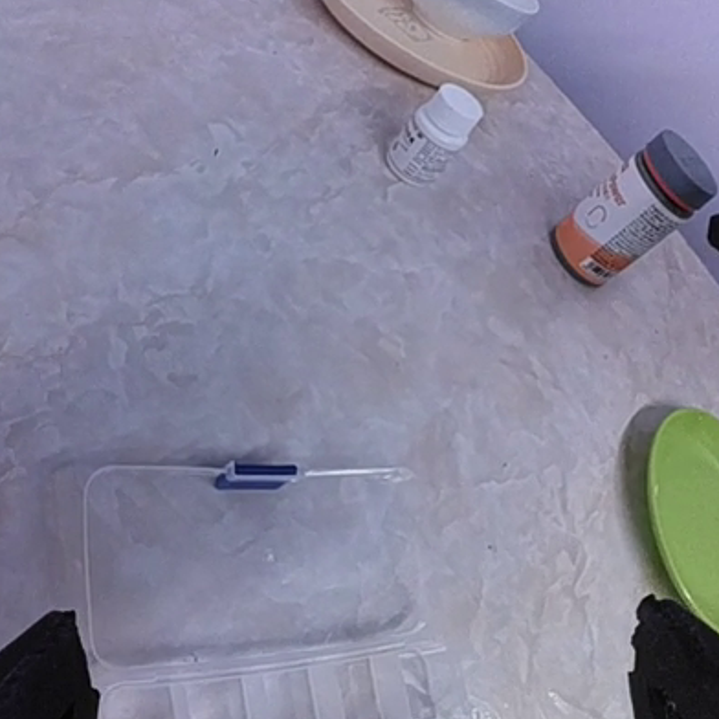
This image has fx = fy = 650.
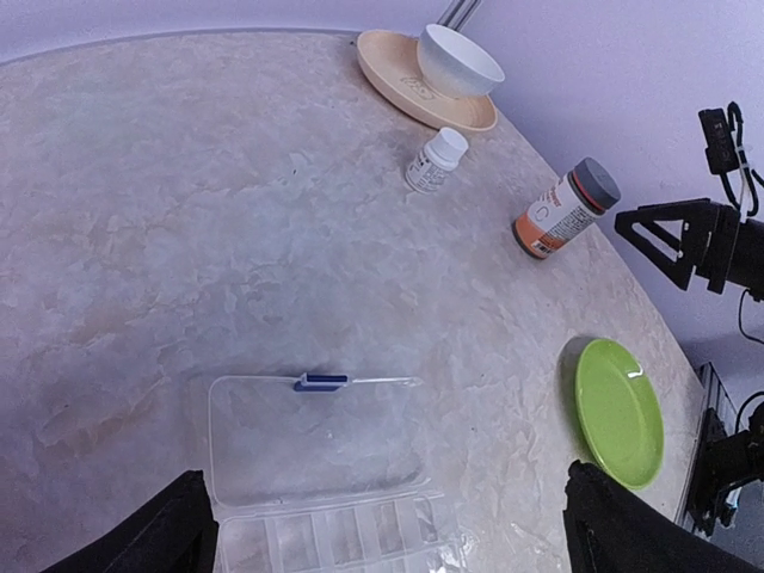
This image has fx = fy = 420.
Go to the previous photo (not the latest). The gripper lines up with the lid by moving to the right.
